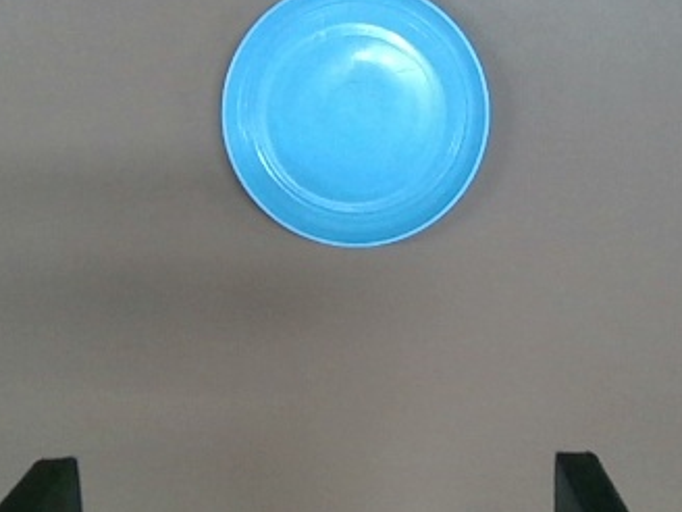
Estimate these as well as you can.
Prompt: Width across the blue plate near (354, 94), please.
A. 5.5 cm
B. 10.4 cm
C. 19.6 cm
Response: C

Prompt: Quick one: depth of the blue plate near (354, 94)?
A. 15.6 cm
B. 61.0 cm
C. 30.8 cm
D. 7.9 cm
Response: B

